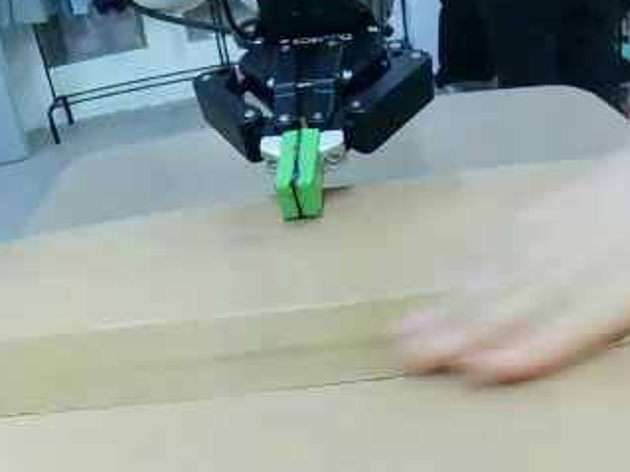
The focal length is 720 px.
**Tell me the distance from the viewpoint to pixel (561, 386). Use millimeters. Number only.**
199

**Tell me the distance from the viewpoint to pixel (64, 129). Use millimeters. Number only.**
4185

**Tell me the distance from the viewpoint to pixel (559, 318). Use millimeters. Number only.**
208

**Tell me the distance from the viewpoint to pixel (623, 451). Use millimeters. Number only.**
171

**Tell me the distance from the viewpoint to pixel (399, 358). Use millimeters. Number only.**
220

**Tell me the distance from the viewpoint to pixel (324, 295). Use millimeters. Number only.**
262

